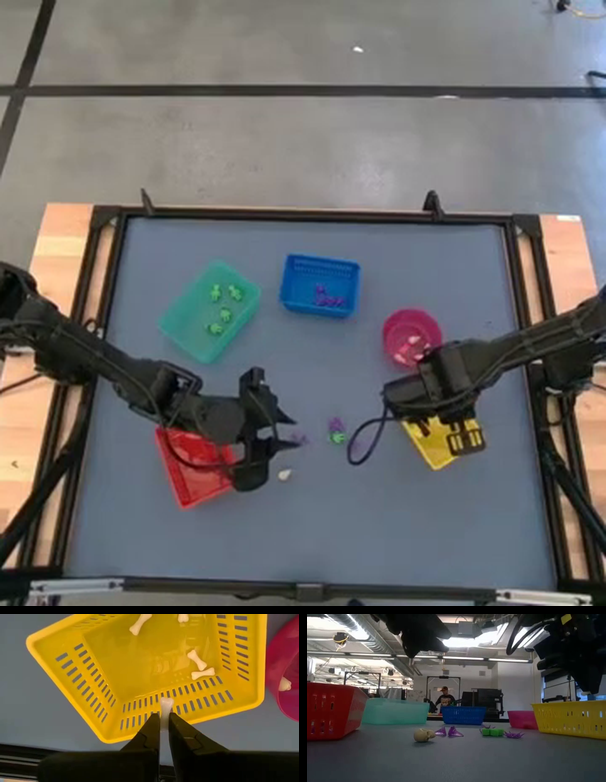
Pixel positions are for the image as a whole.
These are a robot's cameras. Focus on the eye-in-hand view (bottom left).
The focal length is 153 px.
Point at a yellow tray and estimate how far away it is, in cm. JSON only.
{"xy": [154, 665], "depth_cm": 16.6}
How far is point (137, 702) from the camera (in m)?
0.182
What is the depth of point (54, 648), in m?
0.118
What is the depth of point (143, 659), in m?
0.162
